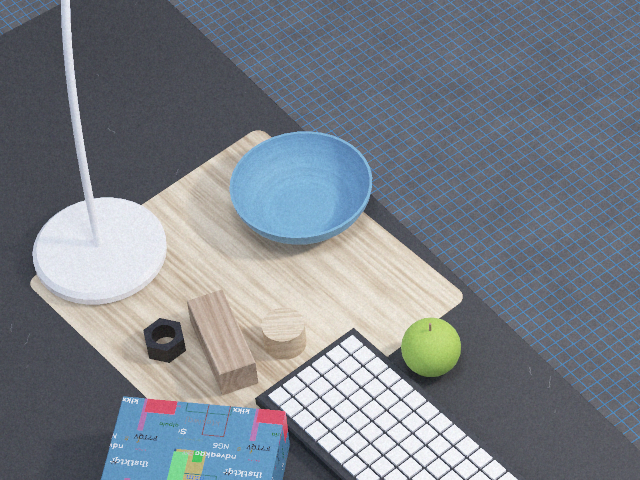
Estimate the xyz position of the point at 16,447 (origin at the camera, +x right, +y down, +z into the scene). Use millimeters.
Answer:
(-301, 206, 2159)

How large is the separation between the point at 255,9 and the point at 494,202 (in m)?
0.57

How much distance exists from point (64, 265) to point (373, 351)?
34.7cm

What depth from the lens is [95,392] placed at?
86.49 inches

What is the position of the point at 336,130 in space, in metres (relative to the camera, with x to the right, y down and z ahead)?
(0.025, -0.167, 3.323)

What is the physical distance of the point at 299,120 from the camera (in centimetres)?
334.2

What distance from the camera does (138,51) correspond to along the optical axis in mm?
2514

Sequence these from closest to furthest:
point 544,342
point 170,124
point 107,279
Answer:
point 107,279
point 170,124
point 544,342

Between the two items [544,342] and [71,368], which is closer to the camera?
[71,368]

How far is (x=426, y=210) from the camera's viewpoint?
3.21 meters

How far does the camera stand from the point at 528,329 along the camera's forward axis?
10.005 feet

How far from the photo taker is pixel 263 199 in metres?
2.34

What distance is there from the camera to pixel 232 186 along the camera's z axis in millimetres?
2309

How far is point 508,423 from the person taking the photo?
213.9 centimetres

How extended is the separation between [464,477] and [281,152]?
46.3cm

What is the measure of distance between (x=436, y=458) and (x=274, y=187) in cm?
40.3

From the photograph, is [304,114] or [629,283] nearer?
[629,283]
